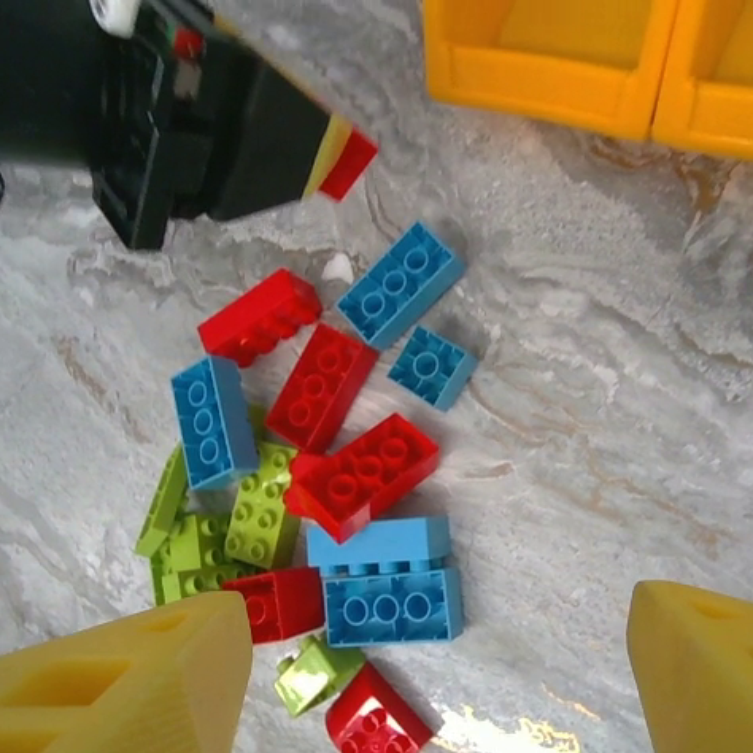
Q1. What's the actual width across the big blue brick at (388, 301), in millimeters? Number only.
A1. 36

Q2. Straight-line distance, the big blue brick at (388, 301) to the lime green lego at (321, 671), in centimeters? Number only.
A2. 18.3

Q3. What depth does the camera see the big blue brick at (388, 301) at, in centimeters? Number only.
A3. 32.3

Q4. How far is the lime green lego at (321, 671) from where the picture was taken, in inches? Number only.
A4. 11.3

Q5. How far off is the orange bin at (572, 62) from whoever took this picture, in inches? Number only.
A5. 11.2

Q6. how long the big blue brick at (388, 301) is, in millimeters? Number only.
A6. 63

